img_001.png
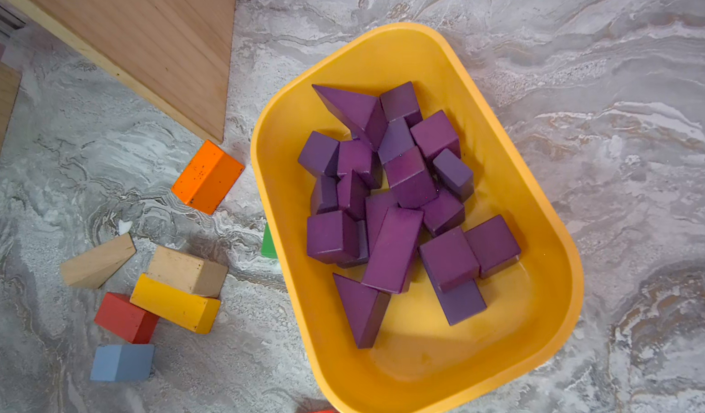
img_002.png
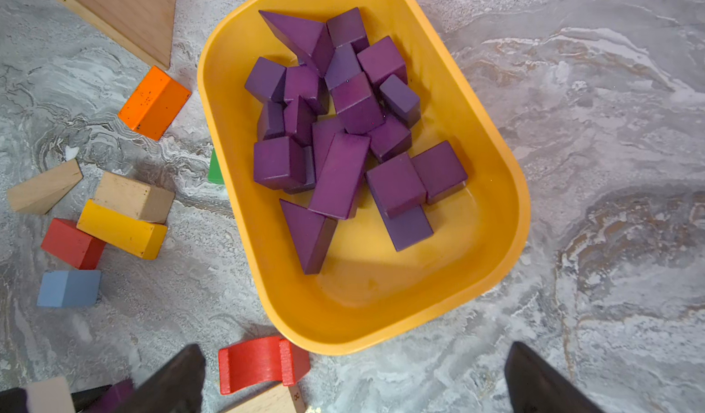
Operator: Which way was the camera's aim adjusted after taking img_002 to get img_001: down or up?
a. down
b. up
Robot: b
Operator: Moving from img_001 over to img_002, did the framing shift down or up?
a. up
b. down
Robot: b
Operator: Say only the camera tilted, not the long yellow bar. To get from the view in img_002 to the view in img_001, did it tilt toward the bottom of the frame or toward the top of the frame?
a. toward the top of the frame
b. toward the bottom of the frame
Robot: a
